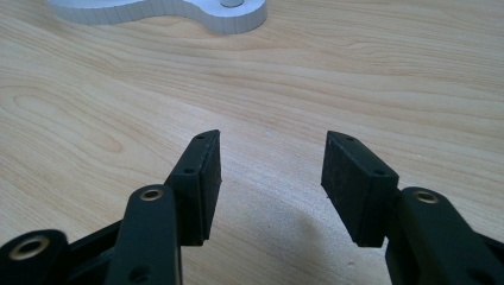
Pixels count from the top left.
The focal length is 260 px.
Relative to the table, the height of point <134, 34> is 0.00 metres.
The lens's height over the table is 0.12 metres.
